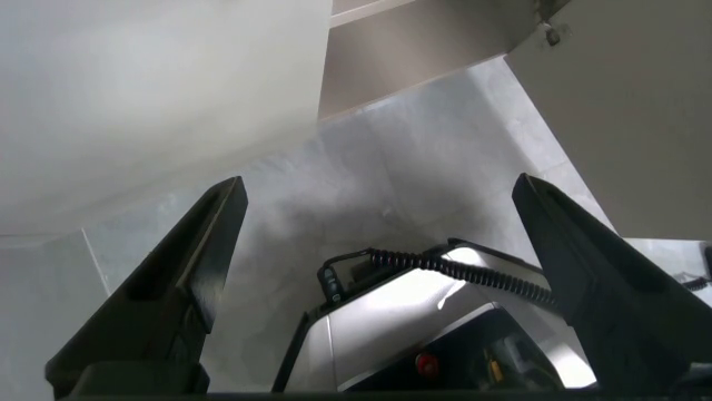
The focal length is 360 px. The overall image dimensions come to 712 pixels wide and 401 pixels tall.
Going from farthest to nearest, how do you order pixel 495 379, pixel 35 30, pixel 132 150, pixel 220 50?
pixel 495 379 → pixel 132 150 → pixel 220 50 → pixel 35 30

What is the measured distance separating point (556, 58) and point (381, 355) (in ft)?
1.675

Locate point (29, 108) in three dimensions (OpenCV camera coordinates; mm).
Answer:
(-184, -55, 201)

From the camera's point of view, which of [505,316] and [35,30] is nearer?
[35,30]

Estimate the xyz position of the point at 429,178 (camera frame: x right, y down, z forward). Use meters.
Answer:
(0.146, -0.052, 0.709)

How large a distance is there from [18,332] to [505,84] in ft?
2.877

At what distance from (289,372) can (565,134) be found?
1.915 ft

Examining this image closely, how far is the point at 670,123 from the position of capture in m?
0.460

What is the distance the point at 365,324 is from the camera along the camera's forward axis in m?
0.448

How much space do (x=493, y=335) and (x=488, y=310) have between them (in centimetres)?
3.3

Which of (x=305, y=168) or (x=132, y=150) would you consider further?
(x=305, y=168)

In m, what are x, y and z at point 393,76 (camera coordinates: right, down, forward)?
(0.061, -0.207, 0.579)

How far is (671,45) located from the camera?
41.0 centimetres

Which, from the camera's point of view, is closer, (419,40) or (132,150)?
(132,150)

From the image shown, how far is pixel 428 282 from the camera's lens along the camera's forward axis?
46.1 centimetres

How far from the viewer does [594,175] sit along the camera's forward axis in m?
0.619

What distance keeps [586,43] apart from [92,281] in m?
0.843

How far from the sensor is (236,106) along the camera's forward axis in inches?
13.11

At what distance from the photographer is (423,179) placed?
27.83 inches

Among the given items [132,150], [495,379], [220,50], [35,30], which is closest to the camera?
[35,30]

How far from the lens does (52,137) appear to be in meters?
0.246

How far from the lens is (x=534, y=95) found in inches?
24.95

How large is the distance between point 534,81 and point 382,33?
27.6 cm
